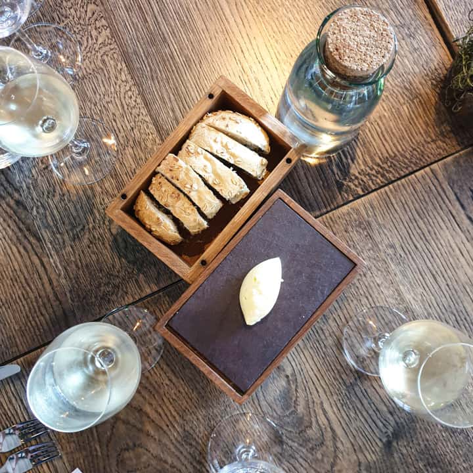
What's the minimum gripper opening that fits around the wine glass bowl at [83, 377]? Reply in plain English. I'd estimate 9.0 centimeters.
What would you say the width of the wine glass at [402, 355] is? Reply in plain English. About 7.4 centimeters across.
